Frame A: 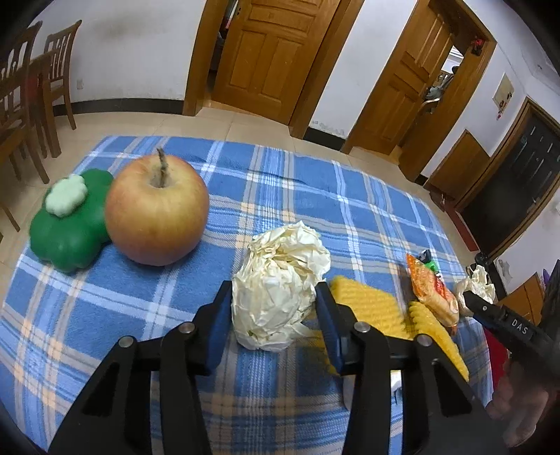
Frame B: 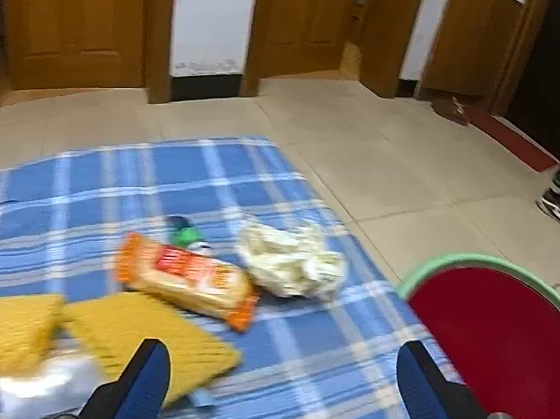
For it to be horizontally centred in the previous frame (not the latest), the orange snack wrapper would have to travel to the left.
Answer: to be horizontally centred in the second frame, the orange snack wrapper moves right.
